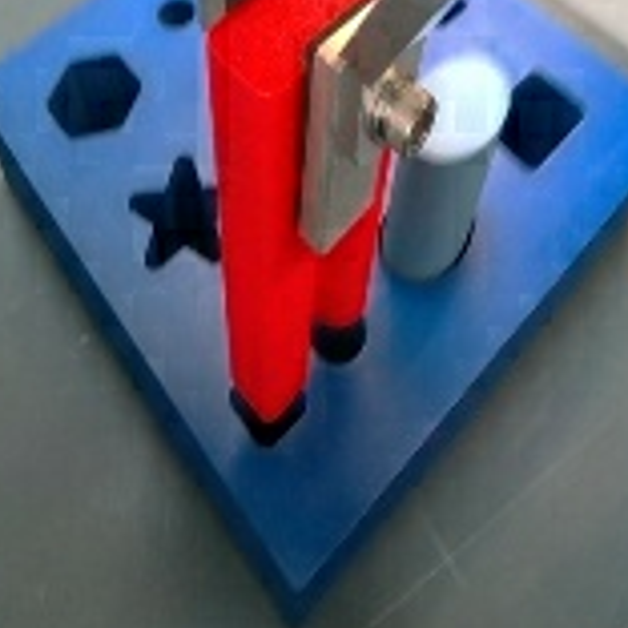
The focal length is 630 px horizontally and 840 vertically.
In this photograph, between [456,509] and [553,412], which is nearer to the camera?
[456,509]

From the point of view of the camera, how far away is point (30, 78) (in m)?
0.280

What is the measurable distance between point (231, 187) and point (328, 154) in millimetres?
24

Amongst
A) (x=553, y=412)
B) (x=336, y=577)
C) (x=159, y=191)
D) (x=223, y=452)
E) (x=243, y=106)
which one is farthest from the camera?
(x=553, y=412)

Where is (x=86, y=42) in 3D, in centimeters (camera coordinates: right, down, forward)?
(-10.9, -9.8, 29.1)

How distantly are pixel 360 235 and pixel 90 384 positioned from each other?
0.492ft

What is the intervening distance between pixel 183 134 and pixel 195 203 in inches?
0.91

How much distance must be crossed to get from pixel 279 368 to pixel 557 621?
14.1cm

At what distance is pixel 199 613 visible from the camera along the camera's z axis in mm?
239

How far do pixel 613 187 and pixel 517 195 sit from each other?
41 mm

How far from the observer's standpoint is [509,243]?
25.7 cm

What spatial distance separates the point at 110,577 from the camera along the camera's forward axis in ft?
0.793

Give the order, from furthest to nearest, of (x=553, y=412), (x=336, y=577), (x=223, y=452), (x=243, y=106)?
(x=553, y=412)
(x=336, y=577)
(x=223, y=452)
(x=243, y=106)

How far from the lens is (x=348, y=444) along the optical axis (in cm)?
21.8

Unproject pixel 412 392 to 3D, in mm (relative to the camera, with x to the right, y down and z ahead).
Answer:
(34, 21, 228)

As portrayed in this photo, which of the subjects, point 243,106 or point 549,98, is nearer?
point 243,106

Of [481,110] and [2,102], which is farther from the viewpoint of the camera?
[2,102]

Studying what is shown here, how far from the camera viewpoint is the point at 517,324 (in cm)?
24.2

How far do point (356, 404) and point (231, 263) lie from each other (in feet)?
0.272

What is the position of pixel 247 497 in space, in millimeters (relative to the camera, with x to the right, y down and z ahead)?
(-22, 45, 208)

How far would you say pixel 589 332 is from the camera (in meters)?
0.302

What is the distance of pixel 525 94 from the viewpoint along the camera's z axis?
304 mm

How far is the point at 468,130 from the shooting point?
8.28 inches
